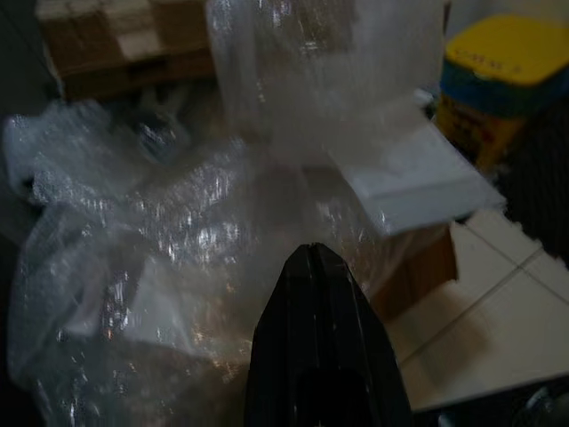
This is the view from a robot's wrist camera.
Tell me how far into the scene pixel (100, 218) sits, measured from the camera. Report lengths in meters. 0.367
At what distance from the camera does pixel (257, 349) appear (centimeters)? 7.6
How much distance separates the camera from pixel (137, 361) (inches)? 13.5
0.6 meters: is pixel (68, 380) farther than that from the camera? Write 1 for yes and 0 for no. 0
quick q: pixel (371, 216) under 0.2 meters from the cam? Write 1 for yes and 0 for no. 0
